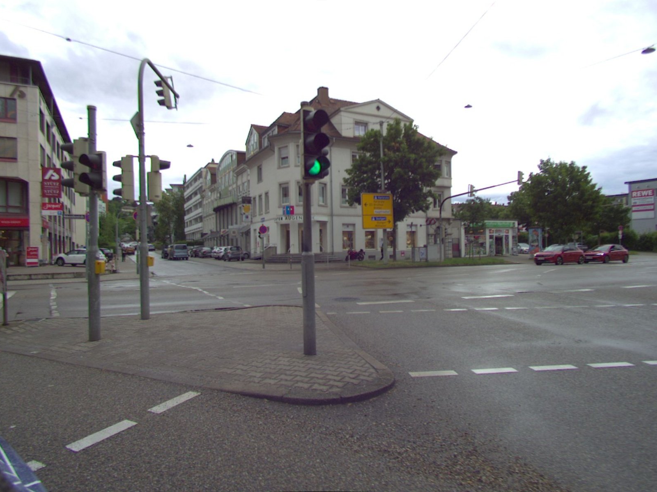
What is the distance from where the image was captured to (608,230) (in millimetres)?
62503

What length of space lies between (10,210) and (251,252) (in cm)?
2239

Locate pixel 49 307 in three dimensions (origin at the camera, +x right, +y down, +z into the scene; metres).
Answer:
(-7.31, 1.57, 10.66)

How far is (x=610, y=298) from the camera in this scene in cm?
1071

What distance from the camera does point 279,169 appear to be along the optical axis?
36.7 meters

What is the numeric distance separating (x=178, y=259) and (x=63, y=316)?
43822 mm

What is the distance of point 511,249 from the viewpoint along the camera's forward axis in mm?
51461

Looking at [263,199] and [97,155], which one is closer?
[97,155]

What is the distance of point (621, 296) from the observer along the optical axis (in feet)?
36.8

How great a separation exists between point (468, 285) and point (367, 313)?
7.03 meters

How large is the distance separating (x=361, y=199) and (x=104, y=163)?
26.1m

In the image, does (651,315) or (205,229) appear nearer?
(651,315)

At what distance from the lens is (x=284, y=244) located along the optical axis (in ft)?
122

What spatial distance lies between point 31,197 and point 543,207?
47.5 meters

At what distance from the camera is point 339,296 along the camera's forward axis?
11912mm

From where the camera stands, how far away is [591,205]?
39.3 metres

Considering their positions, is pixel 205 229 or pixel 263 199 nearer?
pixel 263 199

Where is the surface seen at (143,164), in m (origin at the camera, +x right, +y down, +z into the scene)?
(-3.54, -1.52, 7.80)

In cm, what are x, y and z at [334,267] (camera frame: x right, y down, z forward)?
(52, 166, 3262)

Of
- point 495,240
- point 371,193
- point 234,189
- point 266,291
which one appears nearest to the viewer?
point 266,291

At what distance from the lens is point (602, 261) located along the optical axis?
102 ft

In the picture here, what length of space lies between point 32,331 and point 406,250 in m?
36.8

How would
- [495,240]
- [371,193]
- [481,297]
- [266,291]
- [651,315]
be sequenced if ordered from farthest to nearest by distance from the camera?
[495,240] → [371,193] → [266,291] → [481,297] → [651,315]
